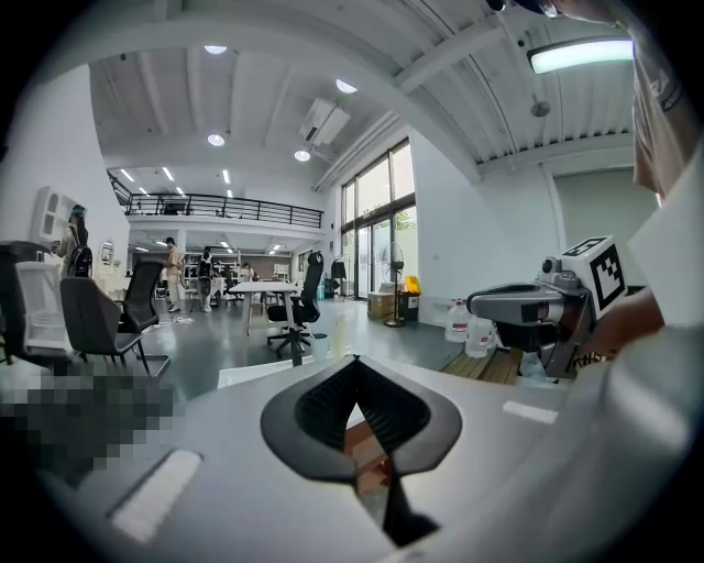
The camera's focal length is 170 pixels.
> i need the depth for point (244, 231)
A rough figure will do. Use a full sentence.
The estimated depth of point (244, 231) from the camera is 4.9 m.
> Compared with point (218, 343), is point (315, 161) farther from the camera? Write 1 for yes and 0 for no.
1
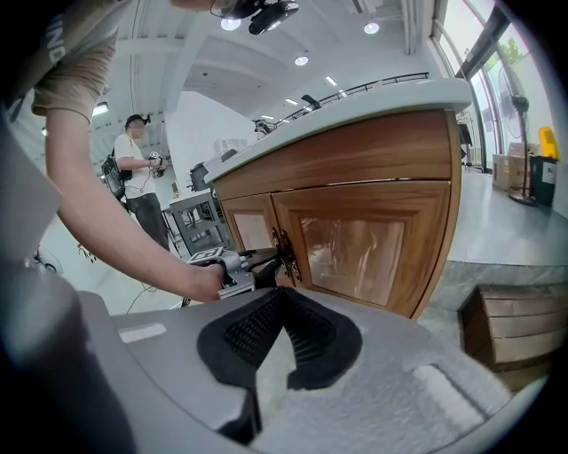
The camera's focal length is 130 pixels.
> i need the depth for point (239, 136)
A rough figure will do. Use a full sentence.
The estimated depth of point (239, 136) from the camera is 3.6 m.
> Compared with point (229, 124), is point (217, 176) farther from the camera? Write 1 for yes and 0 for no.
0
